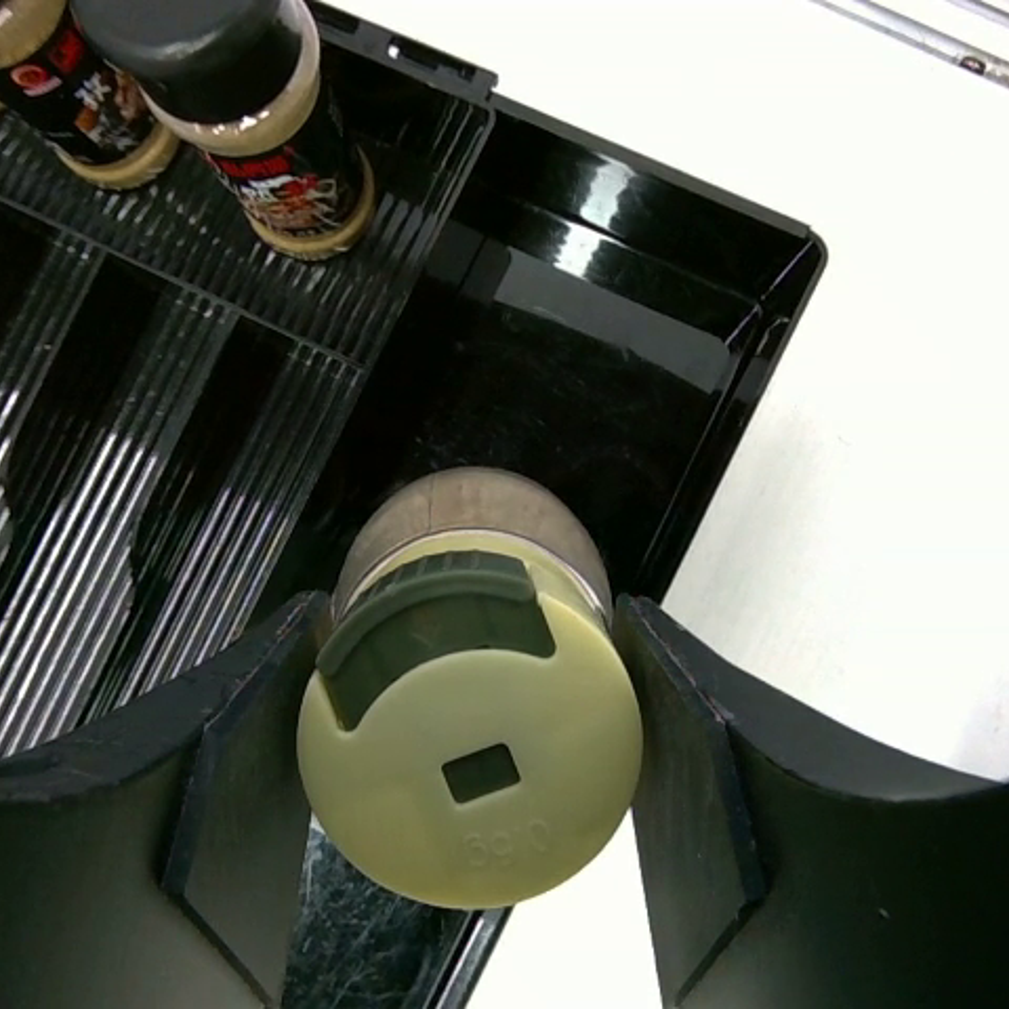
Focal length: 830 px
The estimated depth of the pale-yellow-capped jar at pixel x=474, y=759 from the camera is 104 millimeters.
